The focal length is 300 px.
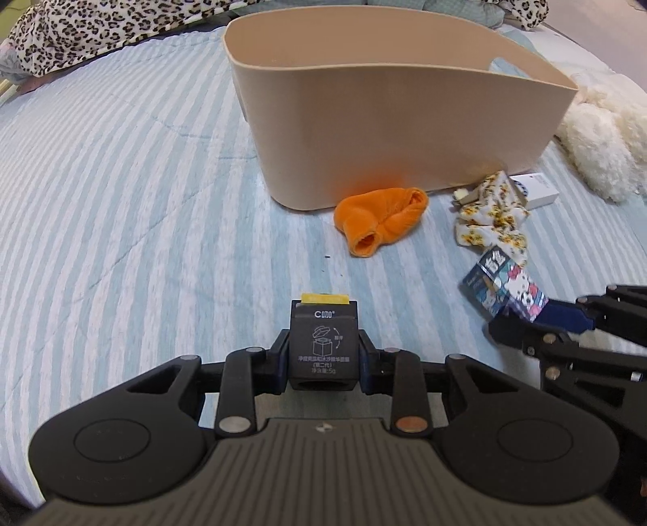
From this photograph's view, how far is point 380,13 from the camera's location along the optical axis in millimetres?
247

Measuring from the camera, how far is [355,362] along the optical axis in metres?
0.123

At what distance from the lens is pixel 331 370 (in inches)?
4.76

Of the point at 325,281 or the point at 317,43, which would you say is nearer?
the point at 325,281

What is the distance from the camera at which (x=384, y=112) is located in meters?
0.149

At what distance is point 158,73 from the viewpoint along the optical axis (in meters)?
0.358

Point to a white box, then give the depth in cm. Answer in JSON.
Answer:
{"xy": [535, 189], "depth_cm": 23.3}

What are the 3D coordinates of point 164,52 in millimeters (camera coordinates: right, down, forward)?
(-308, -408, 417)

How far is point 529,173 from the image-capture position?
0.851 feet

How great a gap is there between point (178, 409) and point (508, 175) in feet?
0.991

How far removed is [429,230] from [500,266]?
0.221 feet

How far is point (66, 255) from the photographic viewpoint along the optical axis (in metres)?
0.189

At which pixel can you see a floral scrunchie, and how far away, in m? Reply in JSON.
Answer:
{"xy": [491, 216], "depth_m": 0.193}

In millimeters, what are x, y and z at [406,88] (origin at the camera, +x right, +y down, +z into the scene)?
(43, -92, 136)

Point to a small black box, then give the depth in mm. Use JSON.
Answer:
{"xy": [323, 344], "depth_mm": 127}

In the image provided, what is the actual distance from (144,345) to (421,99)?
0.721 ft

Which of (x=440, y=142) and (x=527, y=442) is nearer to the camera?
(x=527, y=442)

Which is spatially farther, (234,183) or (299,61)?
(299,61)

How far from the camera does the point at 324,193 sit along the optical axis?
0.202m

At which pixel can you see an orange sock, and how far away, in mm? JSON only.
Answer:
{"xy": [380, 220], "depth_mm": 197}

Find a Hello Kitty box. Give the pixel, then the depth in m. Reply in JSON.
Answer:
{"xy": [505, 285], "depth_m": 0.156}

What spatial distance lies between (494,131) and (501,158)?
0.044m

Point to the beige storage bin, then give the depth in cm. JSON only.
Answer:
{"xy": [387, 134], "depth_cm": 16.4}
